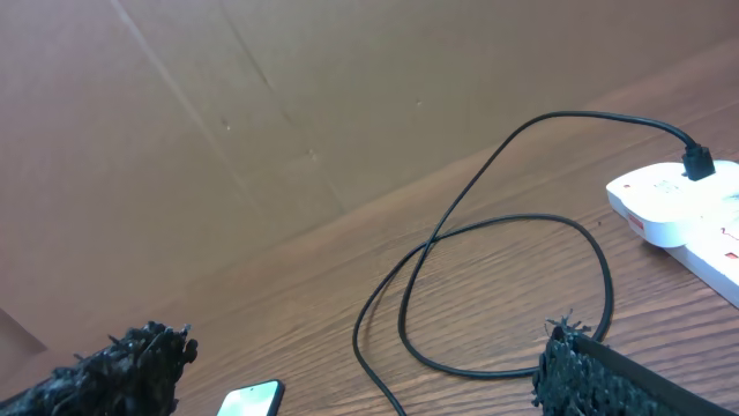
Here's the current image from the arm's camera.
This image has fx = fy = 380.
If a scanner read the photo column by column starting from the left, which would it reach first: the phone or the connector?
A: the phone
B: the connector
A
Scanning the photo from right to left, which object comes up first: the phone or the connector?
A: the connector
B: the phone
A
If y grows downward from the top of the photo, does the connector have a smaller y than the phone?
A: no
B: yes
B
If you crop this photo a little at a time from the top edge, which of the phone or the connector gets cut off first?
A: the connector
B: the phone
A
